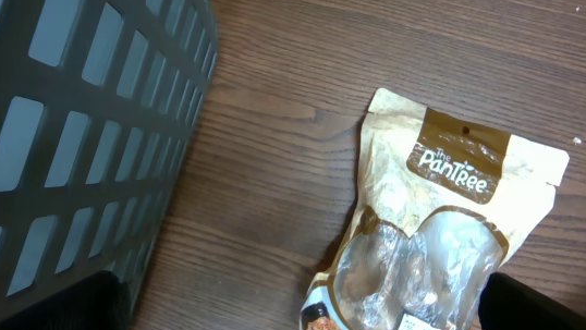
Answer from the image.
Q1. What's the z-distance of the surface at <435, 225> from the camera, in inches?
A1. ~10.7 inches

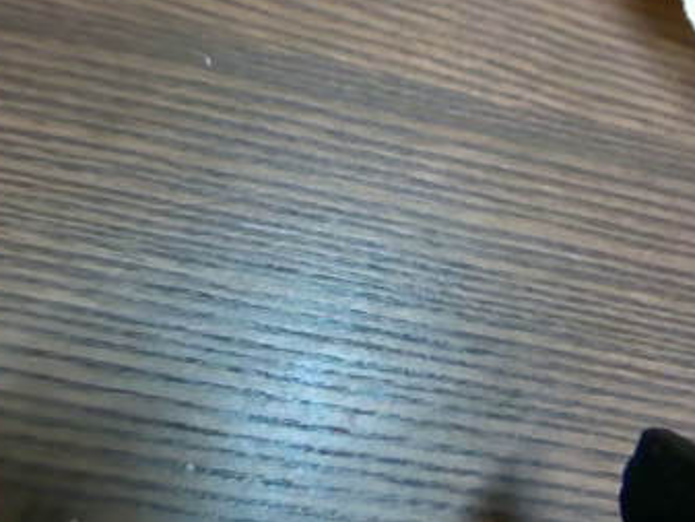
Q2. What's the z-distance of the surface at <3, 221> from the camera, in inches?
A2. ~4.4 inches

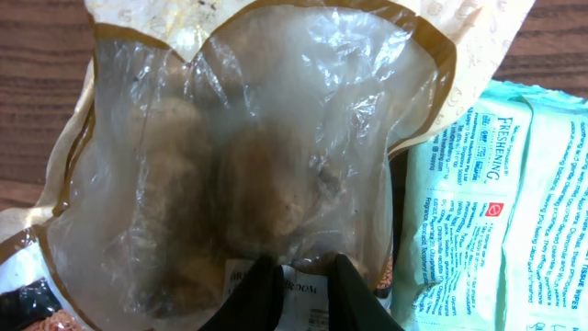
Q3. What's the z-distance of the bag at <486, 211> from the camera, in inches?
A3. ~3.8 inches

